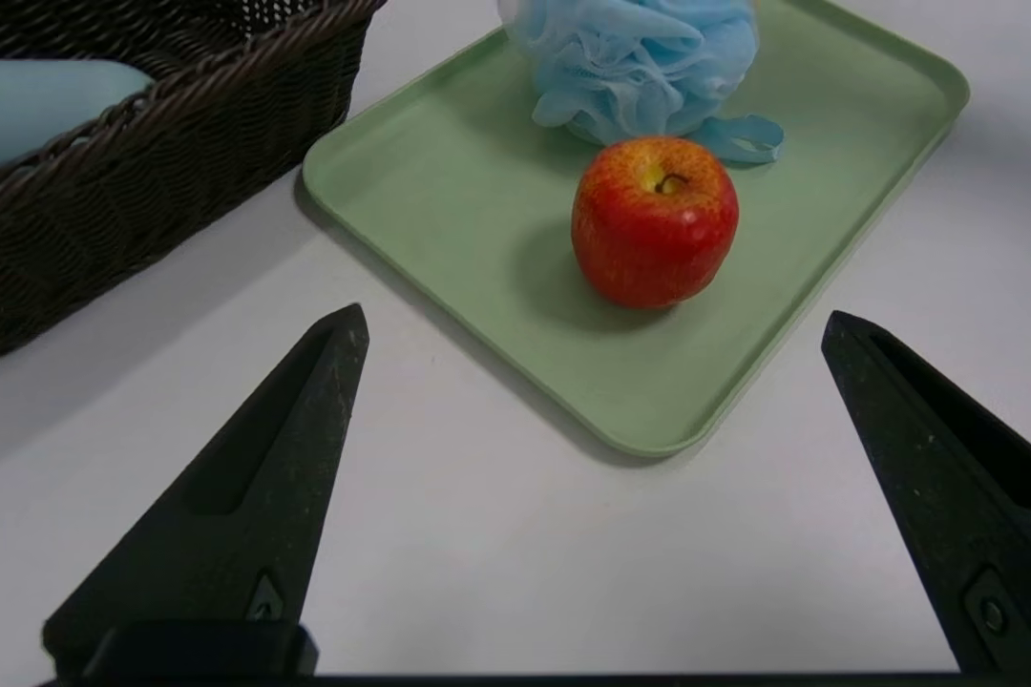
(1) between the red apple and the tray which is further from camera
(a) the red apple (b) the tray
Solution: b
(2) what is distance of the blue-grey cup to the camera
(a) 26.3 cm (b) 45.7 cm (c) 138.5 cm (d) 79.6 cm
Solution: a
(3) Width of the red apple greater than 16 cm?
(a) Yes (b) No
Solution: b
